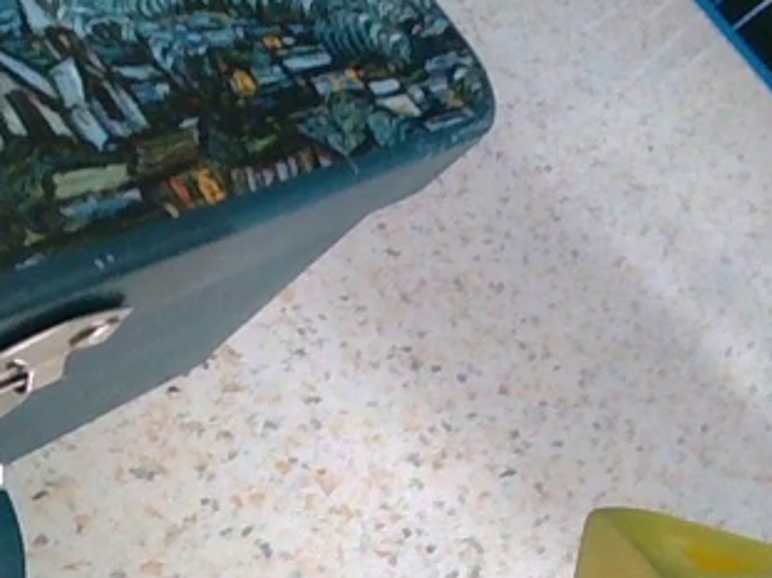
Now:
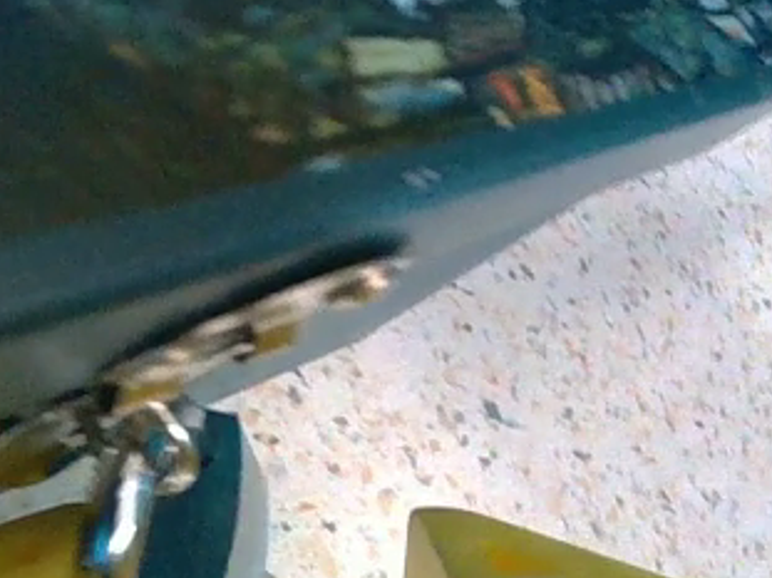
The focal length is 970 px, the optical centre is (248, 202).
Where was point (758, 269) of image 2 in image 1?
[544, 148]
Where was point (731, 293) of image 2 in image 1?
[519, 163]
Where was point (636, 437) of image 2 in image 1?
[439, 248]
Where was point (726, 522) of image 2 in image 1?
[511, 305]
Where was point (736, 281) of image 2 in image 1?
[524, 155]
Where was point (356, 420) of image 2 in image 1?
hidden
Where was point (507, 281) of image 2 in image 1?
hidden
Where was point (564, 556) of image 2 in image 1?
on the gripper
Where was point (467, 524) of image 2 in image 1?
on the gripper
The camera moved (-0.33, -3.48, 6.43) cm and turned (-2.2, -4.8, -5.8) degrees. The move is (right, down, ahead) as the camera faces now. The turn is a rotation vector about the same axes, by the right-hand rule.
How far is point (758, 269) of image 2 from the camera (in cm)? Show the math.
Match in image 1: (544, 148)
Lens distortion: small
Without the rotation = (544, 148) rotated by (2.2, 4.8, 5.8) degrees = (642, 144)
Shift in y = 144 - 269 = -125 px
Pixels from centre = 144 - 202 = -58 px
Depth = (focal length × move down - pixels from centre × move ahead) / shift = (970 × (-3.48) - (-58) × 6.43) / (-125) = (-3375.6 - (-372.94)) / (-125) = -3002.66 / (-125) = 24.0 cm
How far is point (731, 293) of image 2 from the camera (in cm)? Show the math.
Match in image 1: (519, 163)
Lens distortion: small
Without the rotation = (519, 163) rotated by (2.2, 4.8, 5.8) degrees = (614, 157)
Shift in y = 157 - 293 = -136 px
Pixels from centre = 157 - 202 = -45 px
Depth = (focal length × move down - pixels from centre × move ahead) / shift = (970 × (-3.48) - (-45) × 6.43) / (-136) = (-3375.6 - (-289.35)) / (-136) = -3086.25 / (-136) = 22.7 cm
